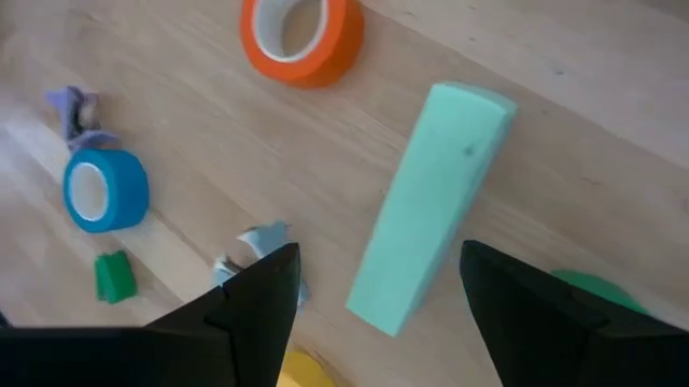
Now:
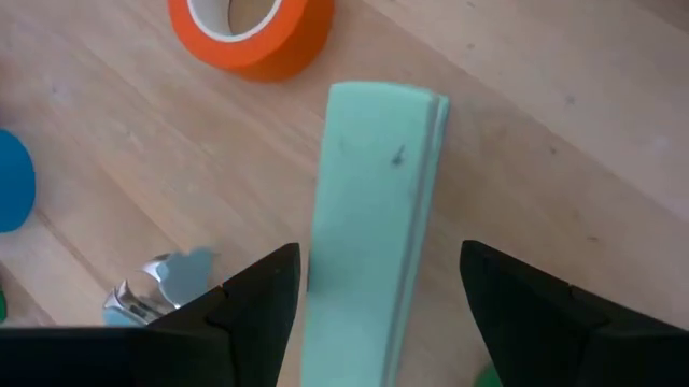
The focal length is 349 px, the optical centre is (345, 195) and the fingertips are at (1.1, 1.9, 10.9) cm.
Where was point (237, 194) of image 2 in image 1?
[301, 177]
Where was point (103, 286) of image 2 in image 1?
[206, 261]
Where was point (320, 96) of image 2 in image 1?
[359, 94]
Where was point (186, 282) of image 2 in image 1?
[269, 245]
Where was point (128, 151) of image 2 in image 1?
[217, 155]
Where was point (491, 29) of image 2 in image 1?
[489, 25]
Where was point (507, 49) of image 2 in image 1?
[503, 39]
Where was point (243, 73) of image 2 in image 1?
[299, 83]
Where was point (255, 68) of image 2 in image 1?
[307, 78]
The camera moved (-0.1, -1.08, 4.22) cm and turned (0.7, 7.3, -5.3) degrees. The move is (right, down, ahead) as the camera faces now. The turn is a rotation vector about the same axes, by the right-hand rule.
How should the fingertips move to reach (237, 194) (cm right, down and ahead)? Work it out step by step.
In image 1: (301, 177)
Lens distortion: small
Without the rotation = (301, 177) rotated by (-0.7, -7.3, 5.3) degrees = (257, 175)
Disparity in x = 257 - 237 = 20 px
Pixels from centre = 257 - 345 = -88 px
Depth = (focal length · move right - pixels from centre · move ahead) / disparity = (349 · (-0.1) - (-88) · 4.22) / 20 = (-34.9 - (-371.36)) / 20 = 336.46 / 20 = 16.8 cm
Right of the camera = (x - centre x) · depth / focal length = (237 - 345) · 16.8 / 349 = -5.2 cm
Down from the camera = (y - centre y) · depth / focal length = (194 - 195) · 16.8 / 349 = 0.0 cm
From the fingertips = (right, down, depth) - fingertips = (-5.2, 0.0, 16.8) - (1.1, 1.9, 10.9) = (-6.3, -1.9, 5.9) cm
Between the fingers? no
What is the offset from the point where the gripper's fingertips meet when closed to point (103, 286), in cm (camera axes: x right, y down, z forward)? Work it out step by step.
In image 1: (206, 261)
Lens distortion: small
Without the rotation = (206, 261) rotated by (-0.7, -7.3, 5.3) degrees = (145, 254)
Disparity in x = 145 - 103 = 42 px
Pixels from centre = 145 - 345 = -200 px
Depth = (focal length · move right - pixels from centre · move ahead) / disparity = (349 · (-0.1) - (-200) · 4.22) / 42 = (-34.9 - (-844)) / 42 = 809.1 / 42 = 19.3 cm
Right of the camera = (x - centre x) · depth / focal length = (103 - 345) · 19.3 / 349 = -13.4 cm
Down from the camera = (y - centre y) · depth / focal length = (286 - 195) · 19.3 / 349 = 5.0 cm
From the fingertips = (right, down, depth) - fingertips = (-13.4, 5.0, 19.3) - (1.1, 1.9, 10.9) = (-14.5, 3.1, 8.4) cm
Between the fingers? no
